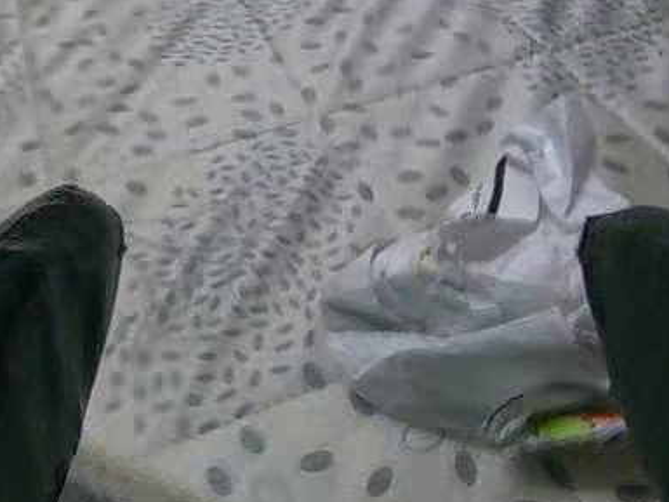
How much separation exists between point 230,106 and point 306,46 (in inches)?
1.88

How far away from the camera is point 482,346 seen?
6.21 inches

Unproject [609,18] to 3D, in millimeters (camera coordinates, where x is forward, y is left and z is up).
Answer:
(298, -116, 99)

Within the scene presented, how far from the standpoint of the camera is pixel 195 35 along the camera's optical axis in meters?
0.301

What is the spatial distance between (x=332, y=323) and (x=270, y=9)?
179mm

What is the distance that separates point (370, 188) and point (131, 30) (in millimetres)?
146

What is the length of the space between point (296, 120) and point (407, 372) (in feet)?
0.403

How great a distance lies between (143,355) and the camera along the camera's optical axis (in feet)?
0.661

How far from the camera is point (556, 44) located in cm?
28.8

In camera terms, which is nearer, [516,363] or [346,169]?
[516,363]

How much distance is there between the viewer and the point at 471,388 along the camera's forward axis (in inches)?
6.56

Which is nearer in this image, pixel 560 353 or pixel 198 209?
pixel 560 353

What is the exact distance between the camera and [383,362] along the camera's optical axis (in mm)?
175

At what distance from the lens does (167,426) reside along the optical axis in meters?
0.188

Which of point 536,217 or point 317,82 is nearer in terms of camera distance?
point 536,217

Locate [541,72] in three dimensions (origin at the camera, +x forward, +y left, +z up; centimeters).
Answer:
(27.6, -8.1, 7.0)

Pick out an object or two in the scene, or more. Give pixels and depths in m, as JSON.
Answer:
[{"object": "crumpled white wrapper", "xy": [473, 311], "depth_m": 0.160}]

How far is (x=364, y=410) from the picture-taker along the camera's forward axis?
7.44 inches
